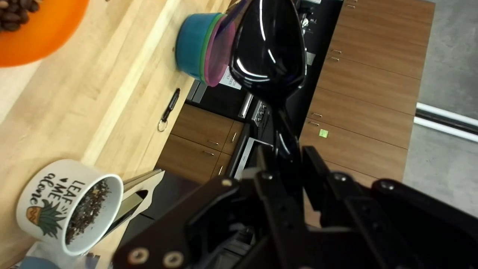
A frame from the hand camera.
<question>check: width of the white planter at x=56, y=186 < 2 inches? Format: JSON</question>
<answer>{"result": false}</answer>
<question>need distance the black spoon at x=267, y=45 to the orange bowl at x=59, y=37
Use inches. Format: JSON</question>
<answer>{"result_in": 5.3}</answer>
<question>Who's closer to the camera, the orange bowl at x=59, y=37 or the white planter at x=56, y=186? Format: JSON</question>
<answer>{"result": "orange bowl"}</answer>
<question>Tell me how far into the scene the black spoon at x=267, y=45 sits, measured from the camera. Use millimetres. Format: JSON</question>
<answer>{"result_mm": 166}</answer>
